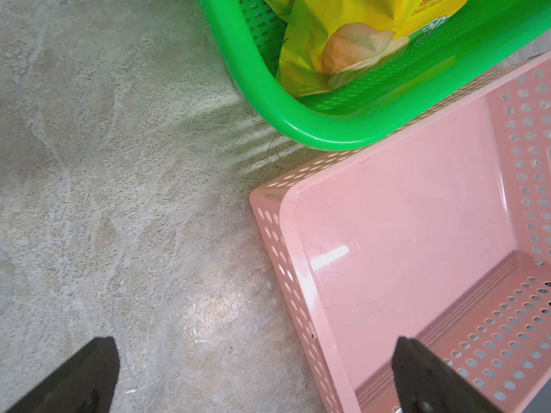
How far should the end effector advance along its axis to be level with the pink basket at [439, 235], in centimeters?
19.5 cm

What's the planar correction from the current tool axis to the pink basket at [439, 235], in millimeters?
193 mm right / 109 mm down

